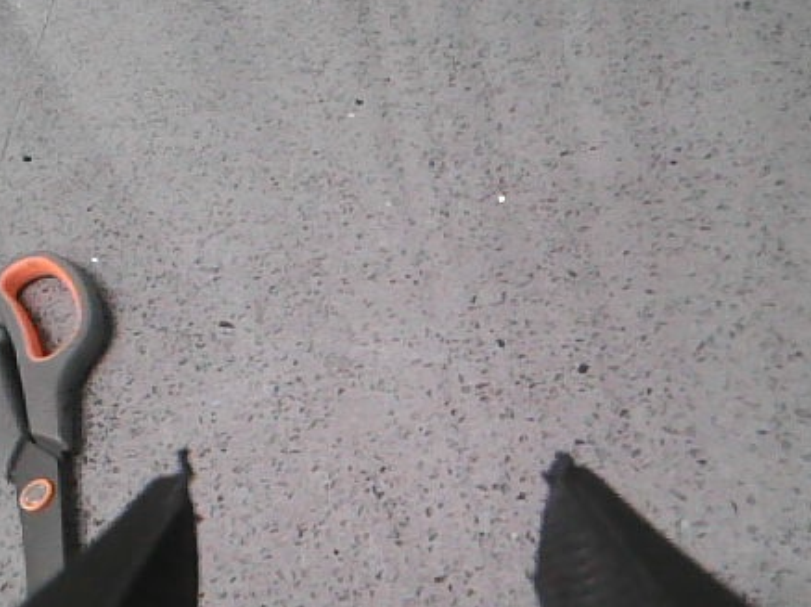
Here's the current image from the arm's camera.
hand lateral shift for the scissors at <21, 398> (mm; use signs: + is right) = -122
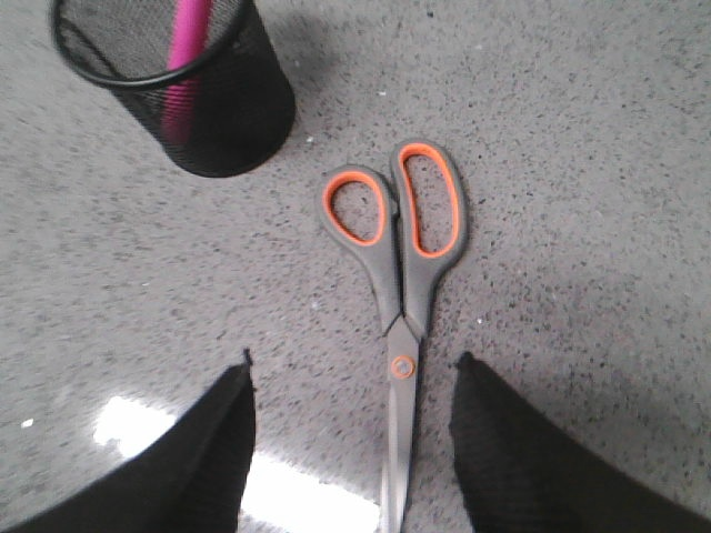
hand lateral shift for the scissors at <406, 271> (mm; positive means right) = +24
